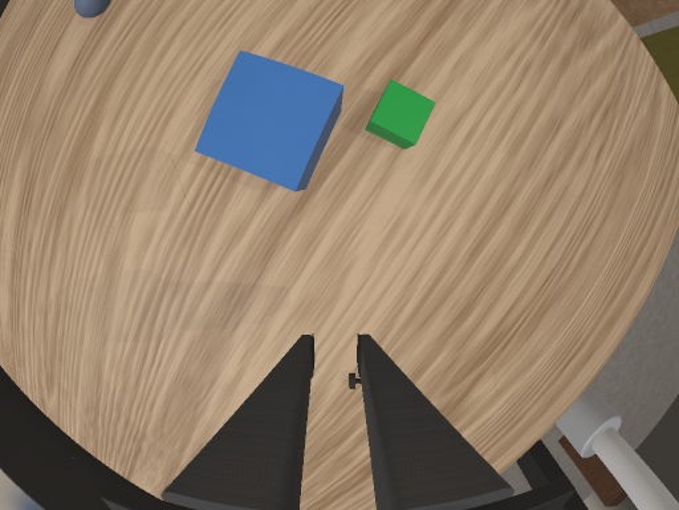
Is the block near <399, 116> further back in the scene than the cube near <271, 120>? Return JSON. Answer: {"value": true}
Is point <145, 199> further back in the scene than point <556, 474>? Return JSON. Answer: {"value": false}
Is point <552, 80> further back in the scene than point <218, 112>? Return JSON. Answer: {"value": true}
Is point <127, 352> further back in the scene than point <411, 154>? Return JSON. Answer: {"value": true}
How far does point <70, 63> lie from the point of view of this shot? Measure in centimeters. Return JSON. Answer: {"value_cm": 17.2}
Now find how far the cube near <271, 120> is from the block near <399, 116>. Measure in centimeters. Return JSON. Answer: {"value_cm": 7.9}
